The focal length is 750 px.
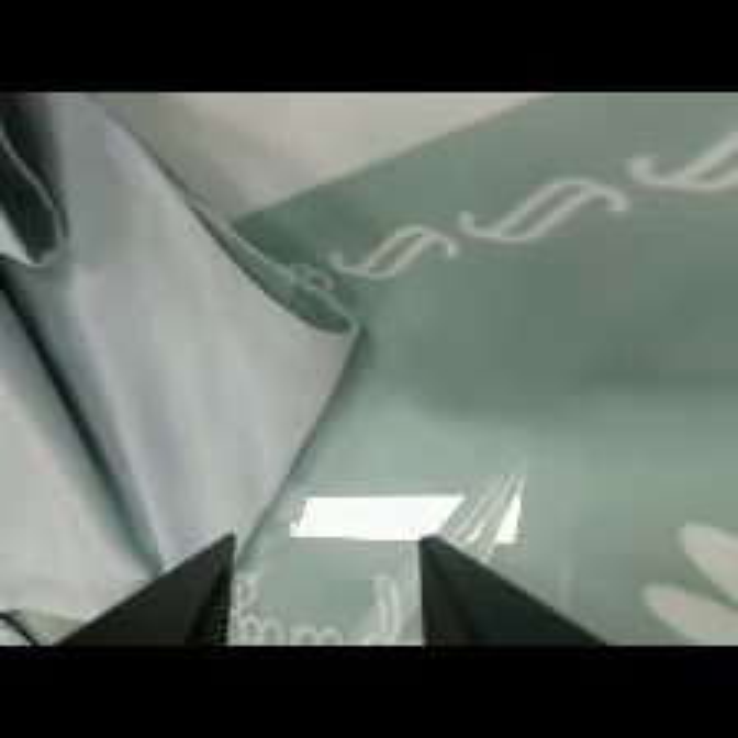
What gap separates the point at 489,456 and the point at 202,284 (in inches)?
3.75

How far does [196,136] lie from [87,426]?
0.150 meters

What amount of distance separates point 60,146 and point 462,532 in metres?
0.164

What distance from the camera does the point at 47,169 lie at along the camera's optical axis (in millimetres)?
237

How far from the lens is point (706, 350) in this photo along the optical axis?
0.147m

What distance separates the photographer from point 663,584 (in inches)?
7.04

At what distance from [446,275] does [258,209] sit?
0.055 meters

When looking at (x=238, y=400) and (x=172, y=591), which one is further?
(x=238, y=400)

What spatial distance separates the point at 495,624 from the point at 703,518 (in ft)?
0.190

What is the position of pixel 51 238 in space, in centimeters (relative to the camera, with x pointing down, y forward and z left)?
(-5.8, 25.5, 9.1)

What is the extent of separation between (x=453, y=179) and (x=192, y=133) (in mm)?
74

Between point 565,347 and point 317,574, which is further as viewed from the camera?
point 317,574

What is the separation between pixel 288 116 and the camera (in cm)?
17.5

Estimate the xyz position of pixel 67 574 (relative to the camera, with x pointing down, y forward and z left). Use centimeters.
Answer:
(8.2, 37.4, 12.5)

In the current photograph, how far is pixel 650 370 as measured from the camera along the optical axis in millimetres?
155

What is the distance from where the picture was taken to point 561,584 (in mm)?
199

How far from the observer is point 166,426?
273 millimetres

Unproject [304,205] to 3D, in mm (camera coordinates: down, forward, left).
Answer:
(-50, 186, 4)

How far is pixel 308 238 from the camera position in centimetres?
19.1

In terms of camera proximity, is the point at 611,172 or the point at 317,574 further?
the point at 317,574

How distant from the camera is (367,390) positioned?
0.672 ft
